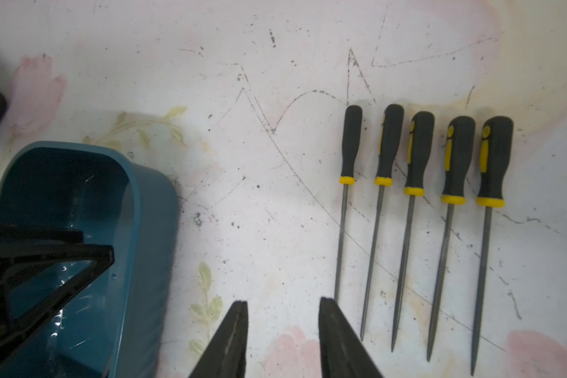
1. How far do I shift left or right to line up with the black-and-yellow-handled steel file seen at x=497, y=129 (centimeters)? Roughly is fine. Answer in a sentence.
Laterally, the black-and-yellow-handled steel file seen at x=497, y=129 lies away from the gripper tips by 16 centimeters to the right.
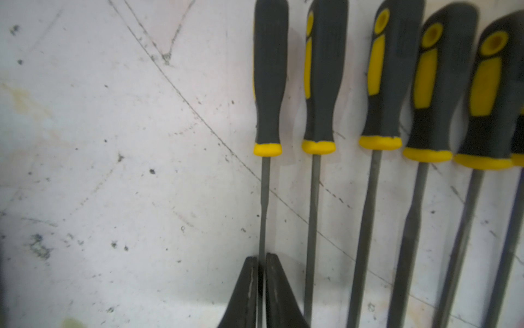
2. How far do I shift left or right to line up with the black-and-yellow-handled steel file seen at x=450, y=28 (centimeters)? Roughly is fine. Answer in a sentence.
Laterally, the black-and-yellow-handled steel file seen at x=450, y=28 lies away from the gripper tips by 8 centimeters to the right.
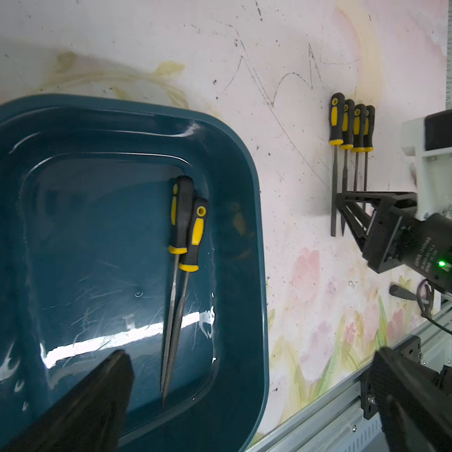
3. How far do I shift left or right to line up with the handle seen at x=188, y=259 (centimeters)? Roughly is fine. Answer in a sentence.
Laterally, the handle seen at x=188, y=259 lies away from the gripper tips by 6 centimeters to the left.
